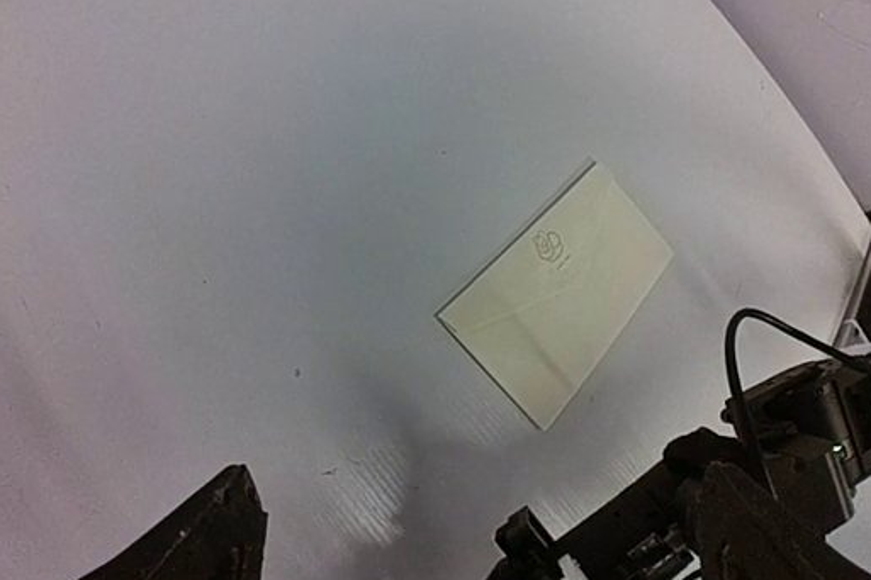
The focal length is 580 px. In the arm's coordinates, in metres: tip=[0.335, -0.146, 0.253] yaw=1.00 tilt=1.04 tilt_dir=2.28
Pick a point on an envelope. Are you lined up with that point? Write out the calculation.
Envelope: at (540, 316)
Where the gripper would land if lowered vertically: (290, 498)
Error right in the image ≈ 0.165 m
Error up in the image ≈ 0.139 m
Image right, in the arm's axes = (cos(yaw), sin(yaw)) = (cos(1.00), sin(1.00)) = (0.540, 0.841)
Image up, in the arm's axes = (-sin(yaw), cos(yaw)) = (-0.841, 0.540)
Move = error right × image right + error up × image up = 0.165 × (0.540, 0.841) + 0.139 × (-0.841, 0.540) = (-0.028, 0.214) m
Goal = tip + move = (0.335, -0.146) + (-0.028, 0.214) = (0.307, 0.068) m
Distance to move = √((-0.028)² + 0.214²) = 0.216 m
Lined up (within 0.02 m)? 0.216 ≥ 0.02, so no
